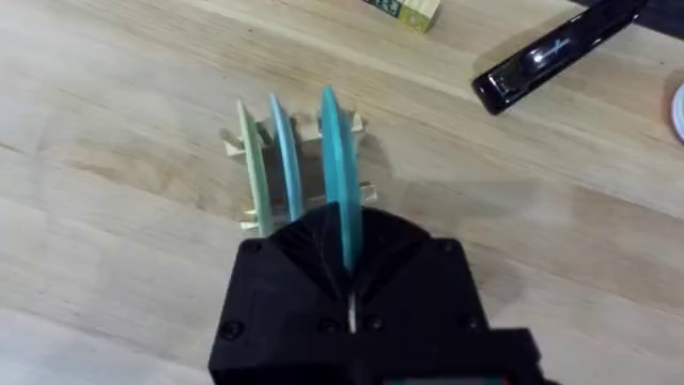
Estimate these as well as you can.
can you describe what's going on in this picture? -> a black gripper is reaching over a light wooden surface, right by a small rack holding three thin plates on edge, in pale green, light blue and teal. a glossy black object lies off to the upper right, and part of a yellowish box shows at the top edge.
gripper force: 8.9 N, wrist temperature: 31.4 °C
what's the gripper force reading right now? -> the gripper force is 8.9 N.
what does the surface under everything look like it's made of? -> it looks like light-coloured wood.
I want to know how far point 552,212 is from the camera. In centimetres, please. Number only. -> 38.4
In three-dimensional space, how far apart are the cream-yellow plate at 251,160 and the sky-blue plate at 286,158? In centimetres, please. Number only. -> 2.2
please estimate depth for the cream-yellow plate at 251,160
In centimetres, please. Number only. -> 24.9
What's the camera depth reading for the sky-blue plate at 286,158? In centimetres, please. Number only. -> 25.2
